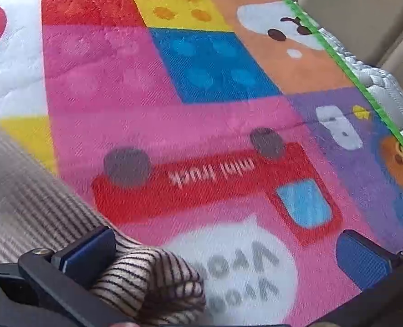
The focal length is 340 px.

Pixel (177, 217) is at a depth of 184 millimeters.
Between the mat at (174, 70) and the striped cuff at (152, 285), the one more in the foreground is the striped cuff.
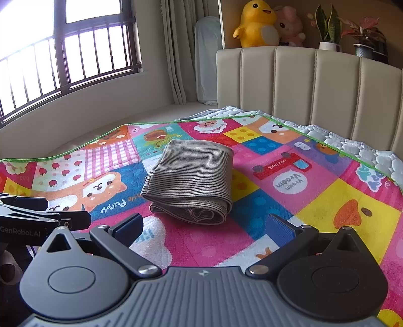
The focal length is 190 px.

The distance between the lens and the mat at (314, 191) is 358 millimeters.
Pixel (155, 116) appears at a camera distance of 1393 millimeters.
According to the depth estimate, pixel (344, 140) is 562 millimeters from the camera.
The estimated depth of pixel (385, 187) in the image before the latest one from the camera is 255 millimeters.
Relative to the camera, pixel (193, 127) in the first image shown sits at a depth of 230 millimeters.
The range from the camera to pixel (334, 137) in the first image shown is 271 millimeters.
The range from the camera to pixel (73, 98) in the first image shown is 213 millimeters.
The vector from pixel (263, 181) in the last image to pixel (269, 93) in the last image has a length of 547 millimeters.
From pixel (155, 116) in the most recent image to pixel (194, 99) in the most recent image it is 509 millimeters.
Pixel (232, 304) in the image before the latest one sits 163 millimeters from the camera.
